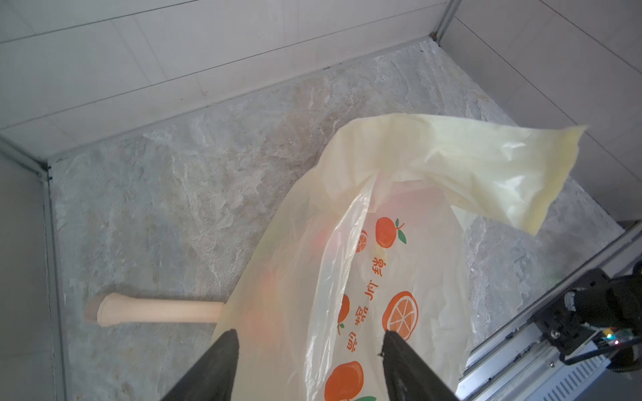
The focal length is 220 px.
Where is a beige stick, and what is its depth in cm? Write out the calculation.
Location: (156, 313)
Edge pixels: (85, 310), (224, 306)
Apparent size = √((224 − 85)² + (310 − 306)²) = 139 px
Real size ≈ 22.5 cm
Distance from the camera = focal length × real size / apparent size = 220 × 22.5 / 139 = 35.6 cm
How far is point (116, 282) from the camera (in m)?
0.391
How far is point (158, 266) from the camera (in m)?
0.407
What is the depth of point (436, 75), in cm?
65.0
